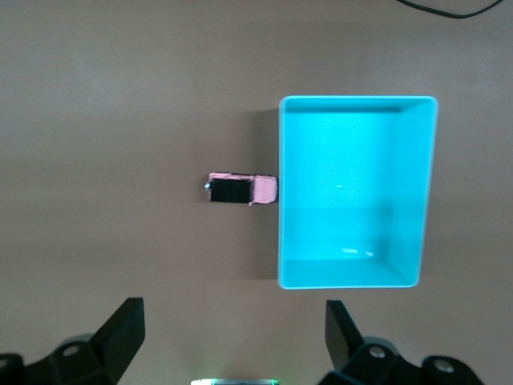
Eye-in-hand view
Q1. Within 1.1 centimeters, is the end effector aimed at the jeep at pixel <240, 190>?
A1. No

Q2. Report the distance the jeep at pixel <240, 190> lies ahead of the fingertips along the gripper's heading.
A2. About 41.1 centimeters

